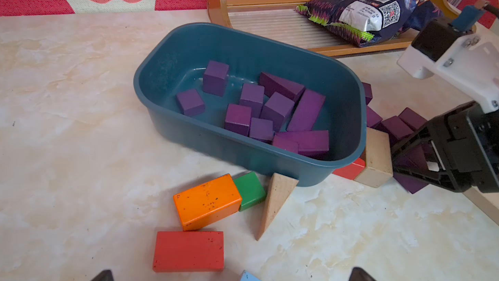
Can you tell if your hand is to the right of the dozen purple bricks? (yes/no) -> no
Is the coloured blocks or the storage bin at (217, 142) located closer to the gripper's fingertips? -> the coloured blocks
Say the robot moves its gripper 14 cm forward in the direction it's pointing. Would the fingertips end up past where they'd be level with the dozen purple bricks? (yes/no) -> no
